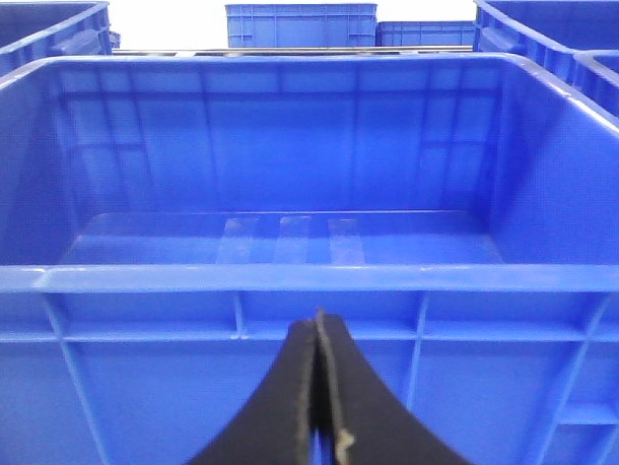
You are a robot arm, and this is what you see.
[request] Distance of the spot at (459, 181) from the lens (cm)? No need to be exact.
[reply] The camera is 50 centimeters from the spot at (459, 181).
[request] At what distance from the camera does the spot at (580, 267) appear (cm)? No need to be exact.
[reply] Roughly 18 centimeters.
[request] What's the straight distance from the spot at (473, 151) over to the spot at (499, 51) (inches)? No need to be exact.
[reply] My estimate is 7 inches.
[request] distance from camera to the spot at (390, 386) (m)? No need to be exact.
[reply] 0.21 meters or so.
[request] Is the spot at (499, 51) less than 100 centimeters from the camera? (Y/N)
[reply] Y
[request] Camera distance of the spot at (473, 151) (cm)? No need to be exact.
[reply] 49 centimeters, roughly.
